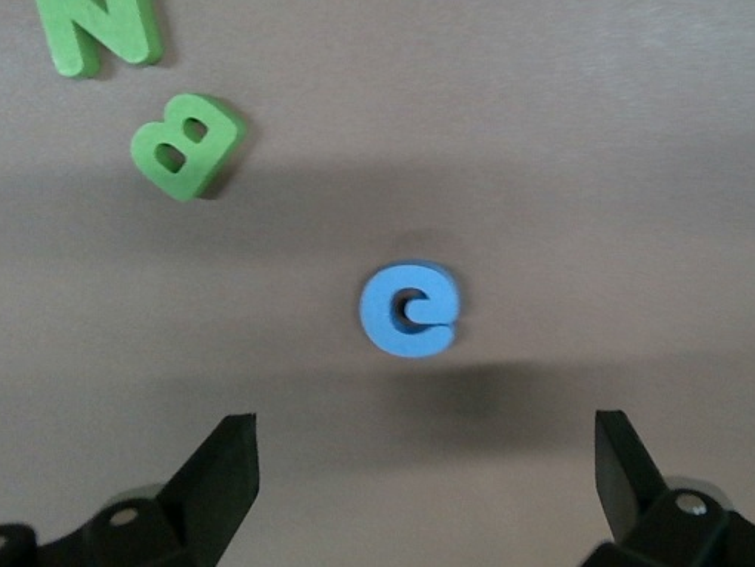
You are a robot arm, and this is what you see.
Your fingertips get to the green letter seen at (77, 18) if you move the hand 10 cm to the left, 12 cm up and 2 cm forward.
